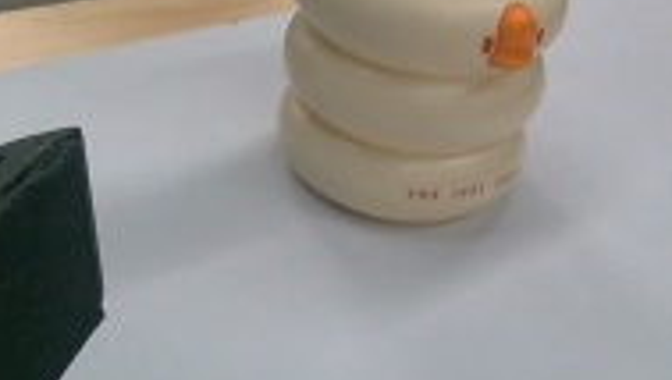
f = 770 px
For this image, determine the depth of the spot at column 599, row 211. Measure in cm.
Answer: 32.1
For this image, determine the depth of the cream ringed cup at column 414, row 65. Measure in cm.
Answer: 25.5
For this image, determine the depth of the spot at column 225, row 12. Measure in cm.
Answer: 48.3
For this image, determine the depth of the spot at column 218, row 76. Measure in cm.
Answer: 37.9
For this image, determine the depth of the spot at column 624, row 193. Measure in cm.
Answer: 33.4
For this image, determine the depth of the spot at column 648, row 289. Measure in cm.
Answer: 28.5
